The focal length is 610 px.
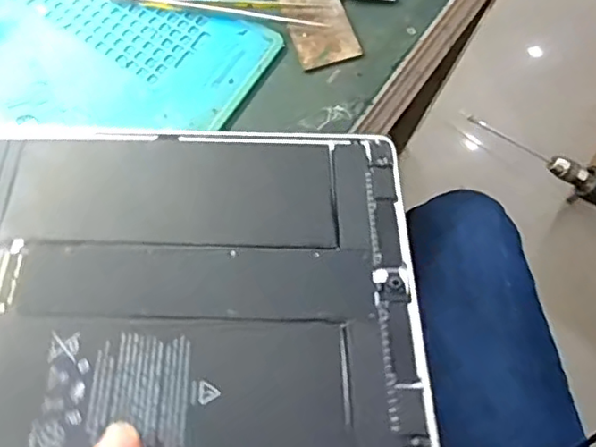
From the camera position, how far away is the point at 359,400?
0.274 meters

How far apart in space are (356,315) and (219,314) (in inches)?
2.50

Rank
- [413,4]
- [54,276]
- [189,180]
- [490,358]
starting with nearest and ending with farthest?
[54,276] → [189,180] → [413,4] → [490,358]

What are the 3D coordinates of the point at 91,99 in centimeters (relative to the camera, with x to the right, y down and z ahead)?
(-11.8, -7.1, 33.2)

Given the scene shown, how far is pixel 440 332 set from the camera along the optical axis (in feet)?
1.687

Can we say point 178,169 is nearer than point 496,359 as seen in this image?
Yes

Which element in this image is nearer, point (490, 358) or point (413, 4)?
point (413, 4)

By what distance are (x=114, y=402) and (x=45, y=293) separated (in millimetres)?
62

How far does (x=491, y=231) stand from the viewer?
58.0 cm

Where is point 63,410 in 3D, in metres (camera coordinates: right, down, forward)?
(-0.099, 0.078, 0.259)

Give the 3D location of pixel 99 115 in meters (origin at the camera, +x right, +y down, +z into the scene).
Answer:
(-0.112, -0.061, 0.329)

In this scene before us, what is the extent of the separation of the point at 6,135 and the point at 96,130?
49 millimetres

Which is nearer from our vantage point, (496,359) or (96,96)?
(96,96)

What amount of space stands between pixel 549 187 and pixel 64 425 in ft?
3.341

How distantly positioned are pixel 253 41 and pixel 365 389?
0.200 metres

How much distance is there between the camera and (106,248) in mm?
295

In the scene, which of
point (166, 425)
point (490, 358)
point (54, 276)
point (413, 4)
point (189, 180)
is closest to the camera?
point (166, 425)

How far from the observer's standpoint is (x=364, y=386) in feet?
0.906

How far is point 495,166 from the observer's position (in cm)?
113.1

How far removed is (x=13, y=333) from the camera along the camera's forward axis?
27.2cm

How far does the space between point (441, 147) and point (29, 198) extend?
37.36 inches

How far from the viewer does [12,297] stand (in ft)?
0.917

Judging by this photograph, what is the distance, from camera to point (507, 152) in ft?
3.691
